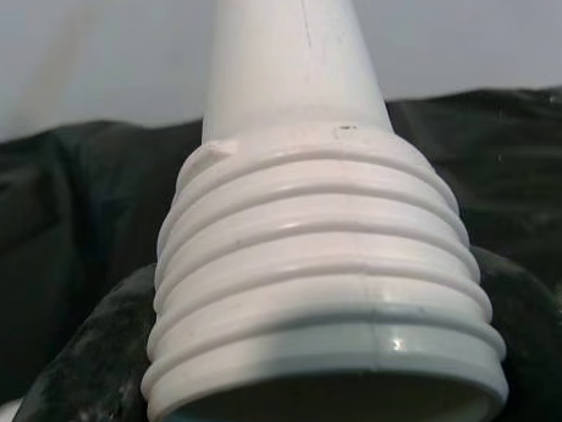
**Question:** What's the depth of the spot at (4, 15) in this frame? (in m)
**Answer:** The spot at (4, 15) sits about 0.401 m away.

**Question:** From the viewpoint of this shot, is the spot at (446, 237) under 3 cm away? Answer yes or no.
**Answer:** no

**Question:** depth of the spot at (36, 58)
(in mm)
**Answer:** I'd say 410 mm.

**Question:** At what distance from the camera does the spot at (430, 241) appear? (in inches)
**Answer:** 2.4 in, roughly.

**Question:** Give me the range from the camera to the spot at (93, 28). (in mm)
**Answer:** That's 399 mm.

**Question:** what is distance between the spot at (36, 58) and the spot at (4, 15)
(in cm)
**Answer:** Roughly 4.1 cm in a straight line.

